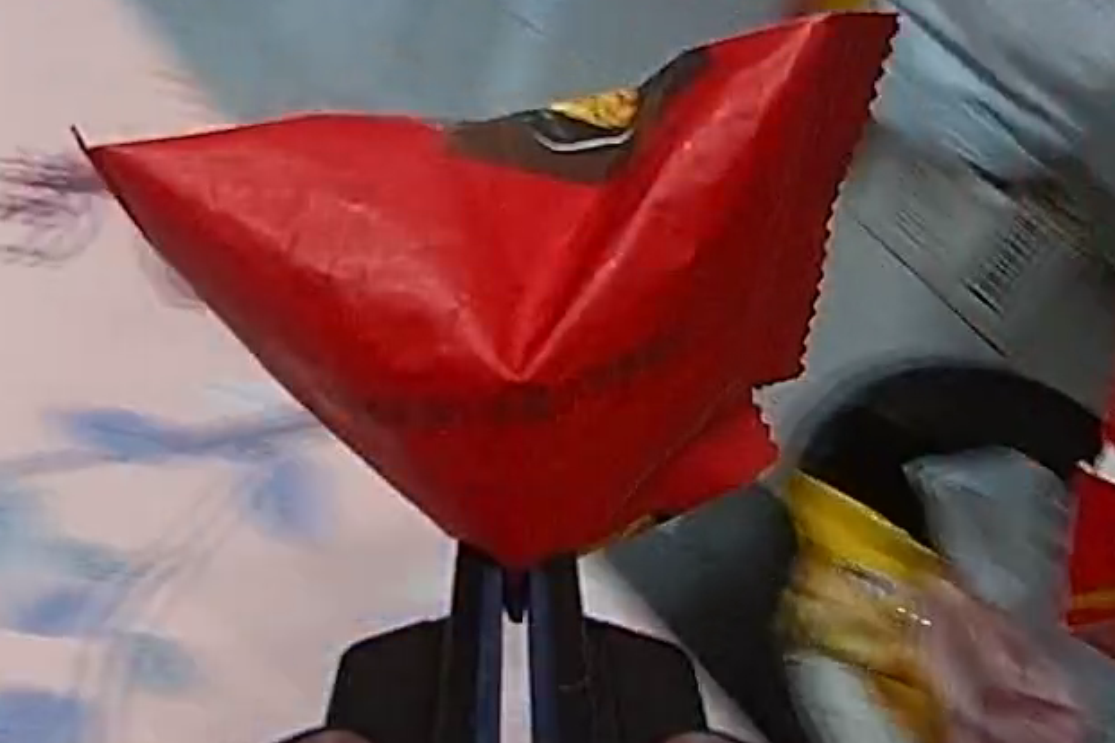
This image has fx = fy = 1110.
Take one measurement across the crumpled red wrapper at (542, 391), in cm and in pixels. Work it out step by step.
Physical size ≈ 4.5 cm
Edge pixels: (496, 123), (571, 560)
Size in pixels = sqrt((571 - 496)^2 + (560 - 123)^2) = 443 px
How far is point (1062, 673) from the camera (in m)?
0.33
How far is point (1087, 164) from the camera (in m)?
0.71
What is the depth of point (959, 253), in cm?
108.3
